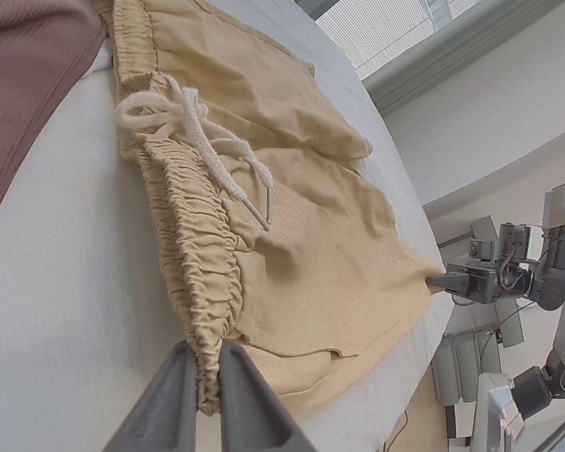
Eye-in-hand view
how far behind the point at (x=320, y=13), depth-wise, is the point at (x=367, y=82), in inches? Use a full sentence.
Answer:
The distance from the camera to the point at (x=367, y=82) minus the distance to the point at (x=320, y=13) comes out to 19.7 inches.
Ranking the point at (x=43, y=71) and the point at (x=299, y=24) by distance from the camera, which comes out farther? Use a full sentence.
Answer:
Between the point at (x=43, y=71) and the point at (x=299, y=24), the one lying at greater depth is the point at (x=299, y=24).
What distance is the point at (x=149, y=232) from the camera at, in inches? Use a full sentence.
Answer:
From where the picture was taken, the point at (x=149, y=232) is about 5.5 inches away.
